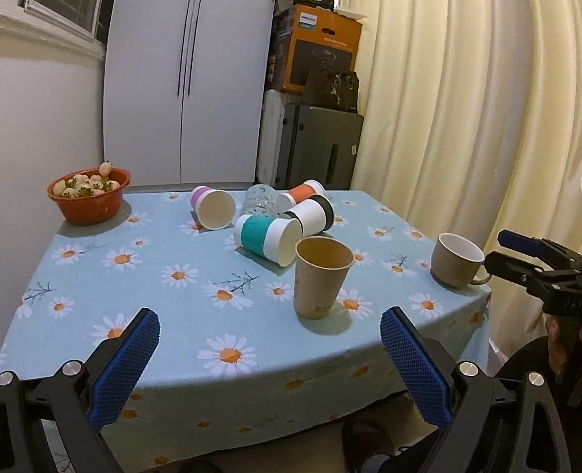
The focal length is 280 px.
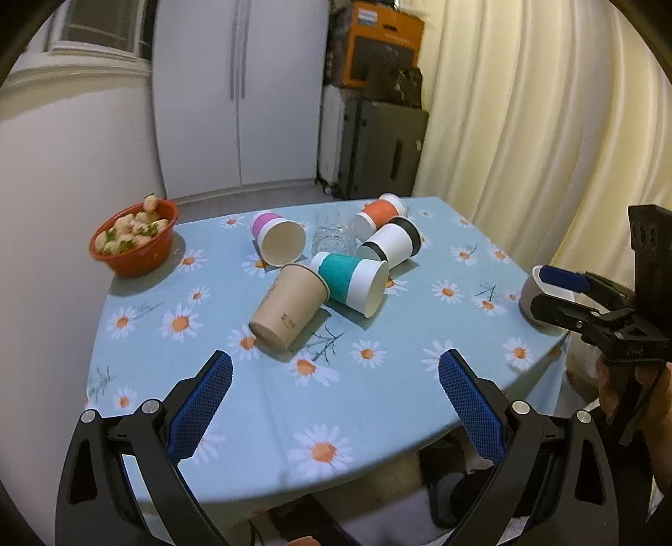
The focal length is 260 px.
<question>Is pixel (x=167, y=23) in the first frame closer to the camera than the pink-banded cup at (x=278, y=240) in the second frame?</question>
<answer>No.</answer>
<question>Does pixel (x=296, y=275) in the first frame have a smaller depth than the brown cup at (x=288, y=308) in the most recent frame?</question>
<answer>No.</answer>
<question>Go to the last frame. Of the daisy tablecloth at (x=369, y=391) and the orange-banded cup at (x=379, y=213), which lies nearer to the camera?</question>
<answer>The daisy tablecloth.</answer>
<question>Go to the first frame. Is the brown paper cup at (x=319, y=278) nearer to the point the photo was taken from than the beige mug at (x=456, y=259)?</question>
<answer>Yes.</answer>
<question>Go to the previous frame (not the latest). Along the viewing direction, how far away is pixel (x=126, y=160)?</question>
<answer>146.9 centimeters.</answer>
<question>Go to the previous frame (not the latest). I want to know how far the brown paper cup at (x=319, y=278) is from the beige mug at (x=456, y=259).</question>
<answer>27.2 centimeters.</answer>
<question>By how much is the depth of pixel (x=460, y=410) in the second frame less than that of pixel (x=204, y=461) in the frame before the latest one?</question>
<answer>34.6 centimeters.</answer>
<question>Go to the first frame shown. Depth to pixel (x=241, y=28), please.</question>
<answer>132.3 centimeters.</answer>
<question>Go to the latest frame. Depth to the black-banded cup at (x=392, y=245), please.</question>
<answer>38.0 centimeters.</answer>
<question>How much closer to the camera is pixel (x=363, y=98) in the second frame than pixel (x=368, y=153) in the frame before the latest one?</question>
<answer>33.9 centimeters.</answer>
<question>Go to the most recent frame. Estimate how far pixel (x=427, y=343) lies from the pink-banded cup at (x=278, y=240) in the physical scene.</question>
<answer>25.5 centimeters.</answer>
